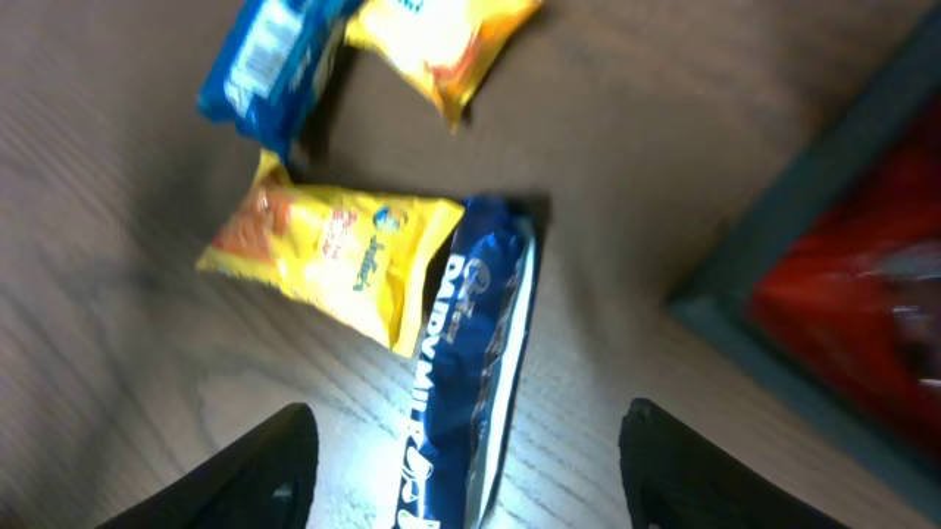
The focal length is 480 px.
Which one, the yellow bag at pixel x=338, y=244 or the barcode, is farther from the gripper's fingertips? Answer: the barcode
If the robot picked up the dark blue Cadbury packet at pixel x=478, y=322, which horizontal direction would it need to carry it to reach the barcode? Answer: left
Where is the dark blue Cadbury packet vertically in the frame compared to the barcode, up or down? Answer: down
